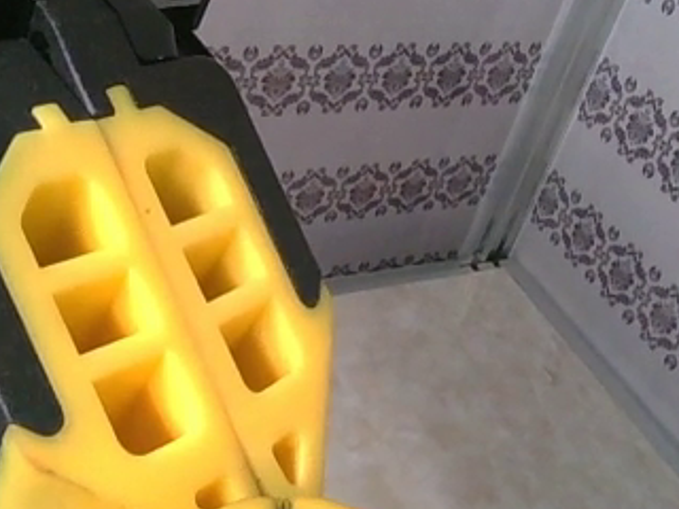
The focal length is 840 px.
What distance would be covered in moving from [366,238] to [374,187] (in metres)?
0.07

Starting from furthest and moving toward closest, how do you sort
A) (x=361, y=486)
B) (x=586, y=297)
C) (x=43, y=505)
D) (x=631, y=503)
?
(x=586, y=297)
(x=631, y=503)
(x=361, y=486)
(x=43, y=505)

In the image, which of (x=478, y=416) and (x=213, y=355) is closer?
(x=213, y=355)

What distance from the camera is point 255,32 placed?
0.67 meters

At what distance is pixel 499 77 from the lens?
2.716 feet

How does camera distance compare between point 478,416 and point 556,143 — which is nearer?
point 478,416

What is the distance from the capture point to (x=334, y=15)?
694 mm

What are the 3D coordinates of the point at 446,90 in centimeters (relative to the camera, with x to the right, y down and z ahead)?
(10.2, -15.9, 80.8)

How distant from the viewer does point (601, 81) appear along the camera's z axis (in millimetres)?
823

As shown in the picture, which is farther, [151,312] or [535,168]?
[535,168]

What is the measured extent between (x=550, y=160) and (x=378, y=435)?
0.37 meters

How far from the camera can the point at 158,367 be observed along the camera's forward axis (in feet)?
0.33

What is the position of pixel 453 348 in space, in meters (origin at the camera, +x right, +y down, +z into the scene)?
(0.107, 0.089, 0.809)

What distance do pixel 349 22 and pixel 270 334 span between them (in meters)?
0.63

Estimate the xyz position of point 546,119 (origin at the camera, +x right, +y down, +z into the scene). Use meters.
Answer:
(0.212, -0.139, 0.872)

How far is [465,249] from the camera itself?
3.223 feet

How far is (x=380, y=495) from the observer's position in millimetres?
662

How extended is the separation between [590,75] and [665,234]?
172 millimetres

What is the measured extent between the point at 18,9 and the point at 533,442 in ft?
2.28

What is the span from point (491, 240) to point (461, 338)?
186 millimetres

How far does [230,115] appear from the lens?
11.9 cm

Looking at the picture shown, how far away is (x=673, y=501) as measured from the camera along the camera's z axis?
2.382 ft

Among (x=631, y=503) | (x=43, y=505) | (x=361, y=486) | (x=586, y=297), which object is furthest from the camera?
(x=586, y=297)
